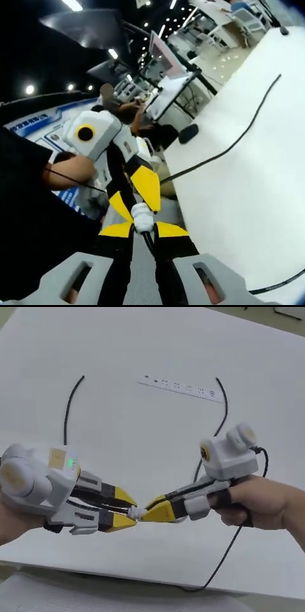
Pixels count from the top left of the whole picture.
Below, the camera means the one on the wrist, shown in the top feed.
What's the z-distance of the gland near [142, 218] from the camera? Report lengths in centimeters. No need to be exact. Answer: 11
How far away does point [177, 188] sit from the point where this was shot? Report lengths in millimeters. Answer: 393
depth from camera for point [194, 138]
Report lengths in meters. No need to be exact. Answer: 0.49
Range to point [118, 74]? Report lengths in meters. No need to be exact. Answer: 1.19
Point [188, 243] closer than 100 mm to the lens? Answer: Yes.
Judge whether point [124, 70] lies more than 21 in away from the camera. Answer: Yes.
